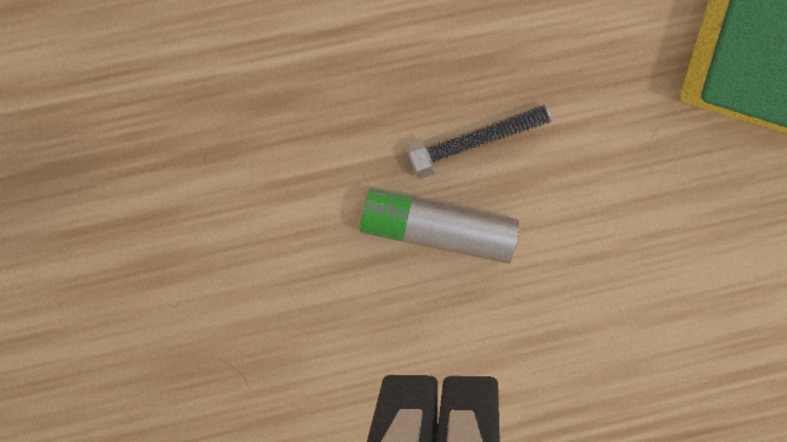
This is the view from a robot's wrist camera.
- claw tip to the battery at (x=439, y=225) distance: 21.8 centimetres
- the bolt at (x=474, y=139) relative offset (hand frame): 0.2 centimetres to the right; 0.2 centimetres up; 23.2 centimetres forward
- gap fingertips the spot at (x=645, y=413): 27.7 centimetres
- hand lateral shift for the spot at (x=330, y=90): 6.4 centimetres to the left
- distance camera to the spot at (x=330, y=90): 36.8 centimetres
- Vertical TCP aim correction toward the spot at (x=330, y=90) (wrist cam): Up
